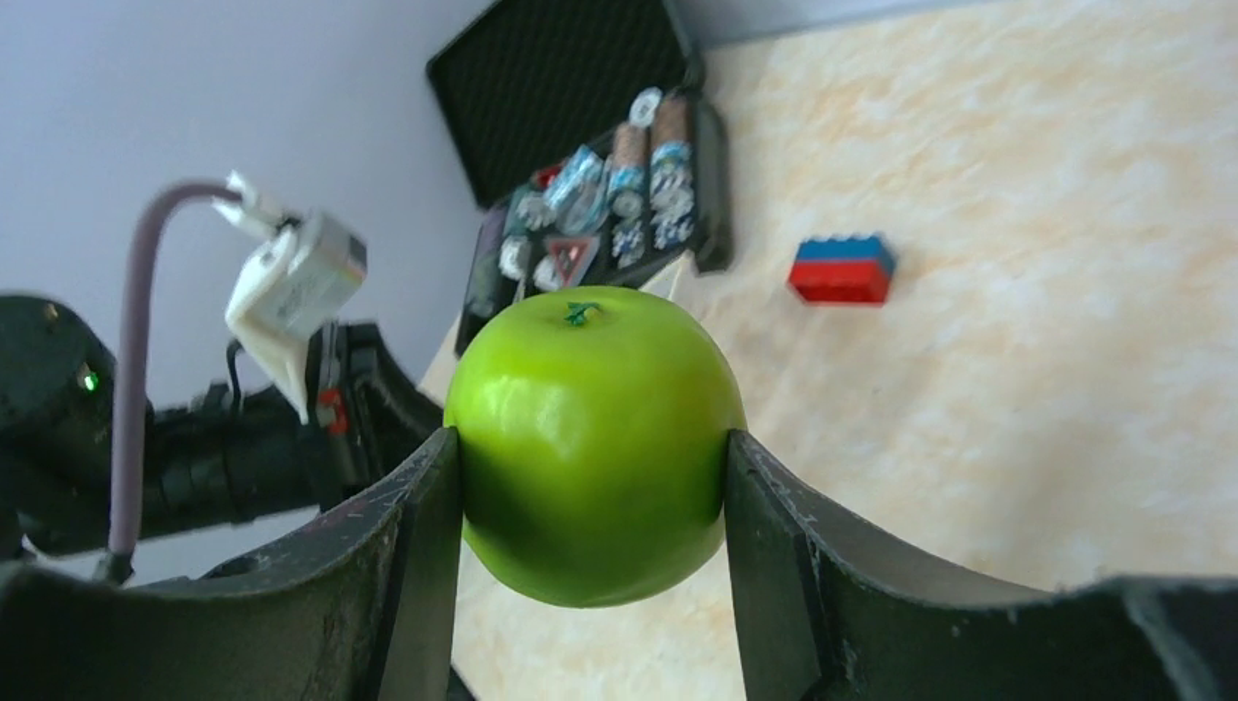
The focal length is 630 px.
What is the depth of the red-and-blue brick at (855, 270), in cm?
43.0
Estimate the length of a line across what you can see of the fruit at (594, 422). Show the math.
Real size ~ 7.4 cm
Endpoints: (573, 288), (624, 603)
Size in pixels = sqrt((624 - 573)**2 + (603 - 288)**2) = 319 px
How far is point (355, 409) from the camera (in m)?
0.26
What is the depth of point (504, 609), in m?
0.56
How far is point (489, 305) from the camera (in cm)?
70.4
